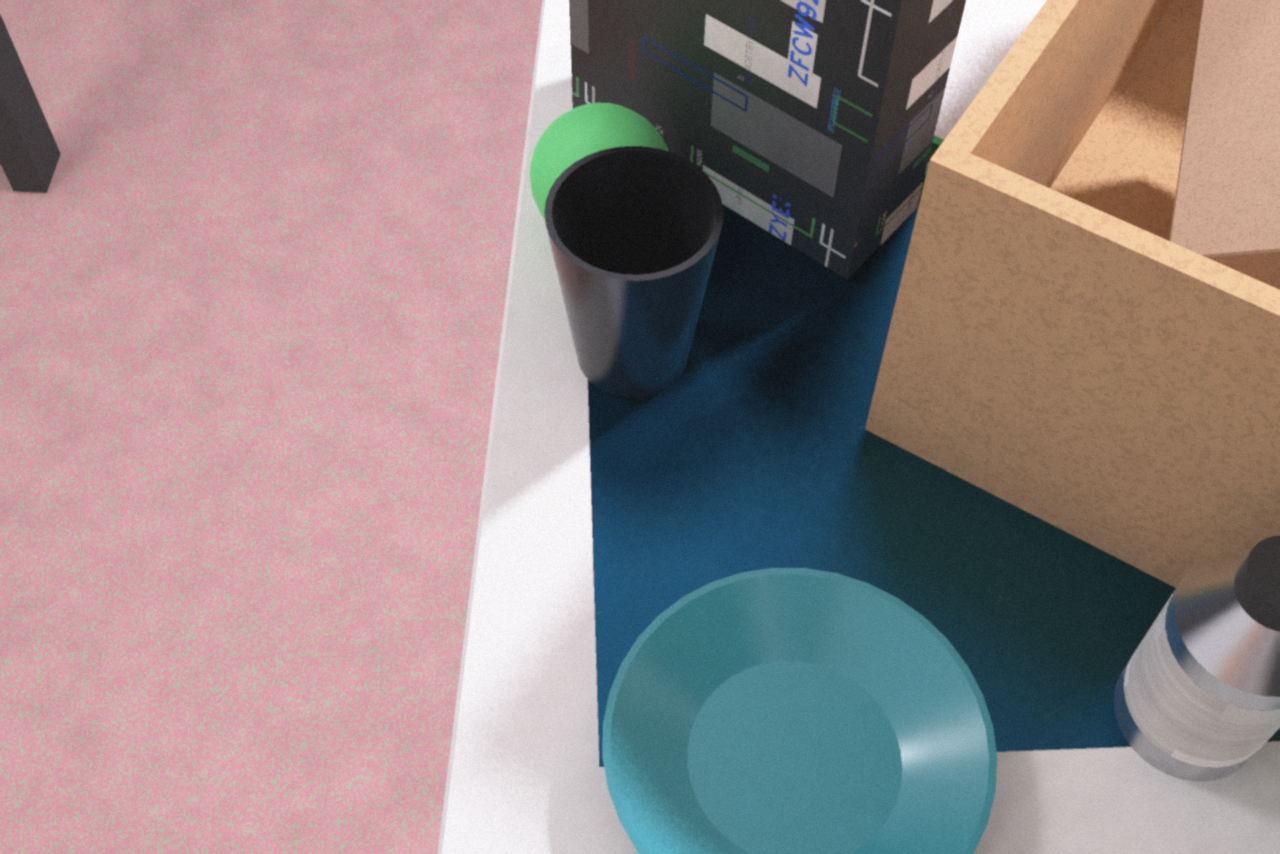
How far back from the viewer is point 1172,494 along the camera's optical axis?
59.1 centimetres

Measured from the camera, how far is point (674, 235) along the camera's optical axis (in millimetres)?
664

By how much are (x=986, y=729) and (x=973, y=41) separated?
0.404m

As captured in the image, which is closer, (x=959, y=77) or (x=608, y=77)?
(x=608, y=77)

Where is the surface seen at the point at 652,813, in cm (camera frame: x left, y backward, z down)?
(-0.5, -56.1, 14.2)

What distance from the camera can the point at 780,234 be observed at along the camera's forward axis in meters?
0.733

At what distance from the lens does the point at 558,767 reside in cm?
58.7

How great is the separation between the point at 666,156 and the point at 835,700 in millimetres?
233

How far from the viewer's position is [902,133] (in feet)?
2.194

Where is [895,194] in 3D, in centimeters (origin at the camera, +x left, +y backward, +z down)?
(-11.9, -70.9, -10.8)

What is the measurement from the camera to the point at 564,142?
685 mm

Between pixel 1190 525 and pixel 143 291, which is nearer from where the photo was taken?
pixel 1190 525

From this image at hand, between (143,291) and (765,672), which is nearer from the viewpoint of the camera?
(765,672)

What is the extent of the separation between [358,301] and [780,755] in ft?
4.642

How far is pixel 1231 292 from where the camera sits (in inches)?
19.77

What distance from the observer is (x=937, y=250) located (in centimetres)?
56.5

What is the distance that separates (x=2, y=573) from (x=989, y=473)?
1.358 m
